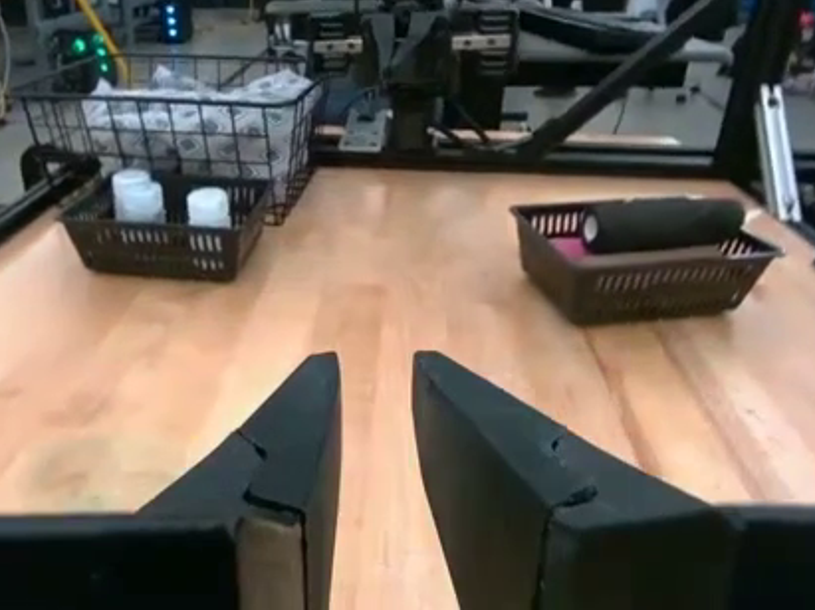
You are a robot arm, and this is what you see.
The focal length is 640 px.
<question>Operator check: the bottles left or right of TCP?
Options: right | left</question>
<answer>left</answer>
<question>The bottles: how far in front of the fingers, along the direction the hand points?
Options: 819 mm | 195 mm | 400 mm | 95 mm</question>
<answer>400 mm</answer>
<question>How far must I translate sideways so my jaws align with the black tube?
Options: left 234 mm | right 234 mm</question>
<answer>right 234 mm</answer>
